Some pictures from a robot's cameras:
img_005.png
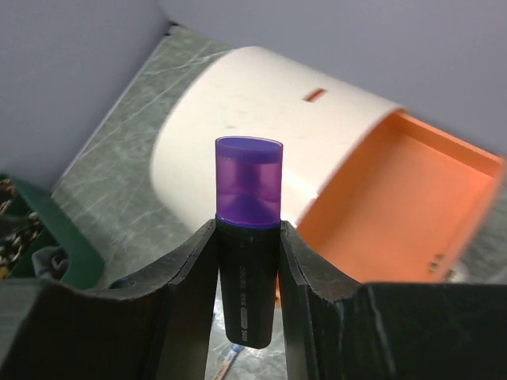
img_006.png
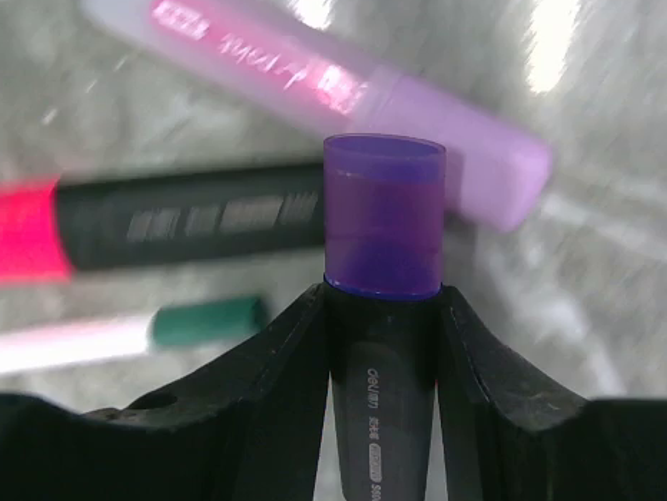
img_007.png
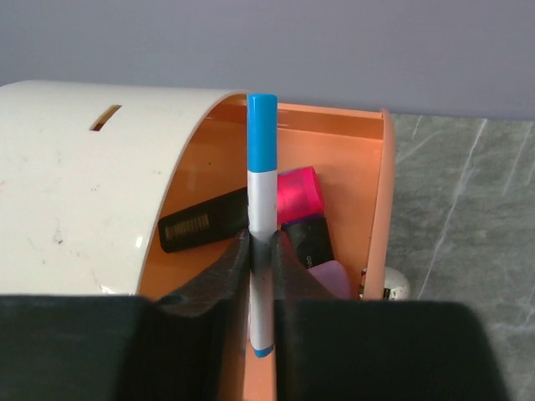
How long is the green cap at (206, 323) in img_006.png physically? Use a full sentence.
The maximum extent of the green cap at (206, 323) in img_006.png is roughly 1.3 in.
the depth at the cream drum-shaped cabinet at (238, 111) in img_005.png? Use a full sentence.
Measured from the camera, the cream drum-shaped cabinet at (238, 111) in img_005.png is 10.5 in away.
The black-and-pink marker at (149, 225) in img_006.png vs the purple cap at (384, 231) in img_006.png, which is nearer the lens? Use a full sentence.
When the black-and-pink marker at (149, 225) in img_006.png and the purple cap at (384, 231) in img_006.png are compared by distance to the camera, the closer is the purple cap.
